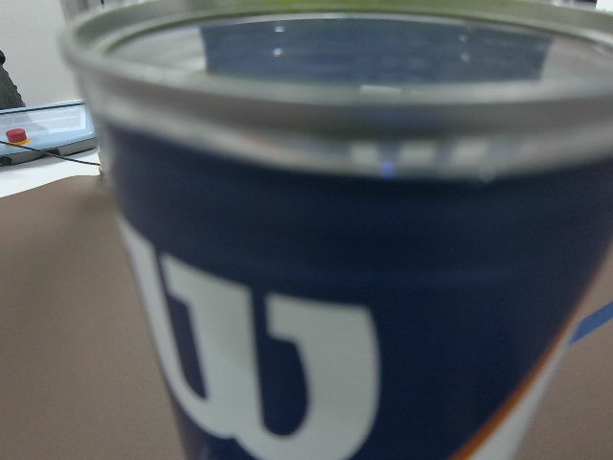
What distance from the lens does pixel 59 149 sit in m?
0.757

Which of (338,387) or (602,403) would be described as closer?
(338,387)

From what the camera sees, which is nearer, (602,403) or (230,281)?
(230,281)

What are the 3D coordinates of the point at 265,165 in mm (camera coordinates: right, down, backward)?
(-14, -23, -156)

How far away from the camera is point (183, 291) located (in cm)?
15.9

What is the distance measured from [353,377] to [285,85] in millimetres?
113

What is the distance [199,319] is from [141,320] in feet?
0.581

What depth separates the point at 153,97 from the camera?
18.8cm

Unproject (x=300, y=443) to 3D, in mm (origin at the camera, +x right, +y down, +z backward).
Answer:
(-2, 63, -132)

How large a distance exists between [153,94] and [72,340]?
189mm

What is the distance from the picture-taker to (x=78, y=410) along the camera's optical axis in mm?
249

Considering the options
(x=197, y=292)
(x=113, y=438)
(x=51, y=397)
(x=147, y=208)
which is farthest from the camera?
(x=51, y=397)

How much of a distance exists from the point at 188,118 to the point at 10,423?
0.200 meters

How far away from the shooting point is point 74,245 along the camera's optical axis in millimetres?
381

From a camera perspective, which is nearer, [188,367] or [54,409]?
[188,367]

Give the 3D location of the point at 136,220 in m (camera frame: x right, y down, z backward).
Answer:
(-0.071, -0.005, -0.186)

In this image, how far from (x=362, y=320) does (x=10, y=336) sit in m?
0.268

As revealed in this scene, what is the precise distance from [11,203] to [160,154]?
13.81 inches

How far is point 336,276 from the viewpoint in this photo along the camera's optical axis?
0.141 meters

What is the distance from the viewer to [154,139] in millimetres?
181

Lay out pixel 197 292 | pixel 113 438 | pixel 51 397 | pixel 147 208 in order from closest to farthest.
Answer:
pixel 197 292 → pixel 147 208 → pixel 113 438 → pixel 51 397

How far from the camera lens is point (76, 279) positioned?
34.4 cm

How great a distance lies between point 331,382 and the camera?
134 mm
